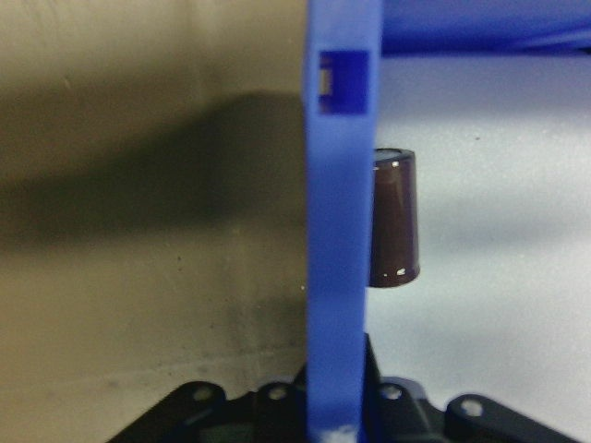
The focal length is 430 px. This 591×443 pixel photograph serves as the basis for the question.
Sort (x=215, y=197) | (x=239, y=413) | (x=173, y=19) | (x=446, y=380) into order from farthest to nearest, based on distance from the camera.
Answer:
(x=446, y=380), (x=215, y=197), (x=173, y=19), (x=239, y=413)

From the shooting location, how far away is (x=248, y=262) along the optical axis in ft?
0.850

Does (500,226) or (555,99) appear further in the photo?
(500,226)

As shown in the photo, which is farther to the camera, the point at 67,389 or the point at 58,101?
the point at 67,389

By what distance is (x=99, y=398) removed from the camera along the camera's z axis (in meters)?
0.272

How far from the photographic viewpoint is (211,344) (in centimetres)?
27.1

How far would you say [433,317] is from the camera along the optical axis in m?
0.268

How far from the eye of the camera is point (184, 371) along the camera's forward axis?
10.79 inches

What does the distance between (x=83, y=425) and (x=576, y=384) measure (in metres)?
0.335

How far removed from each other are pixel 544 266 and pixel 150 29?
0.875ft

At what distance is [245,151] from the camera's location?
0.787 feet

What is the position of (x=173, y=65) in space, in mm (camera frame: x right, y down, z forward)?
(-66, -82, 223)

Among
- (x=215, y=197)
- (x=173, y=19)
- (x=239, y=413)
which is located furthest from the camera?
(x=215, y=197)

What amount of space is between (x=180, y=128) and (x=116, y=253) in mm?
82

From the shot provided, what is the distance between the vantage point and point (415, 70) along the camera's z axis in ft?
0.620

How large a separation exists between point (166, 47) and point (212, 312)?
15.4 centimetres

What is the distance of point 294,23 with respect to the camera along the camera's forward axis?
22.5cm

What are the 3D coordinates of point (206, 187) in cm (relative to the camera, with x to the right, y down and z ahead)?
(-5.3, -1.9, 24.3)

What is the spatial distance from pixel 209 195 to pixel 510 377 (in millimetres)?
234

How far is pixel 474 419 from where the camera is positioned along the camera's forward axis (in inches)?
3.90

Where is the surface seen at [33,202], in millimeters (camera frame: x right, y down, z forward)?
(-145, -11, 233)

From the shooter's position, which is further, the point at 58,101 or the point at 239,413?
the point at 58,101

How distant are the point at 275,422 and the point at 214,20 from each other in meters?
0.196
